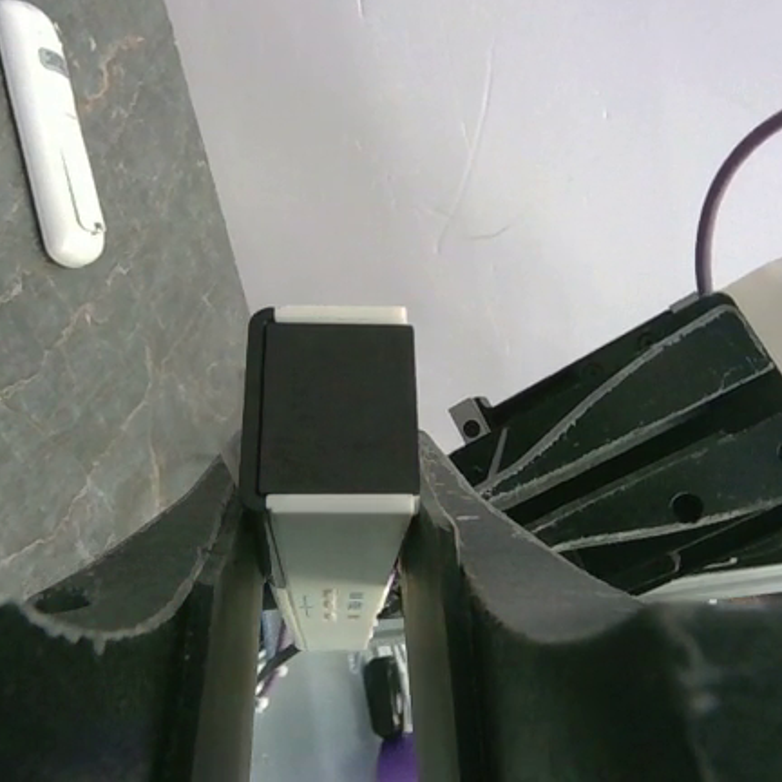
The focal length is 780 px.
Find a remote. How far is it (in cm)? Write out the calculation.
Pixel: (31, 53)
Edges: (20, 1), (80, 264)
Size in the image = √((80 - 20)² + (264 - 1)²) = 270 px
True size ≈ 14.3 cm
Depth = focal length × true size / size in the image = 780 × 14.3 / 270 = 41.3 cm
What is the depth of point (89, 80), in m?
0.51
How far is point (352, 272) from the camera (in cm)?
79.2
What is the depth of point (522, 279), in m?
0.78
